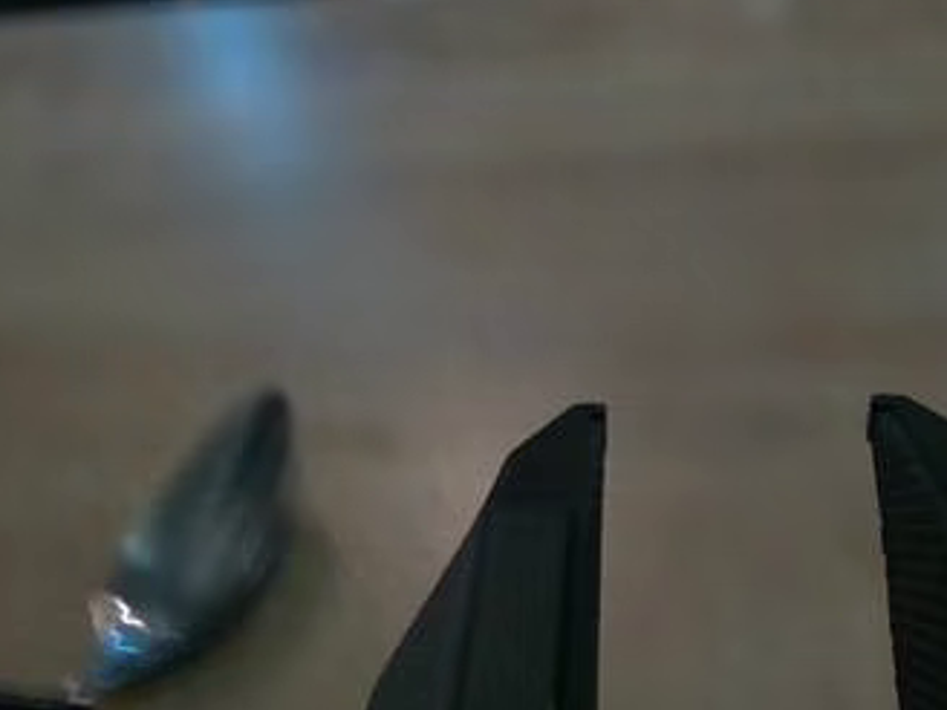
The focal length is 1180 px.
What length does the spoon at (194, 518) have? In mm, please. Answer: about 63 millimeters
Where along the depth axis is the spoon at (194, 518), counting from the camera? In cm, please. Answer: about 23.1 centimeters
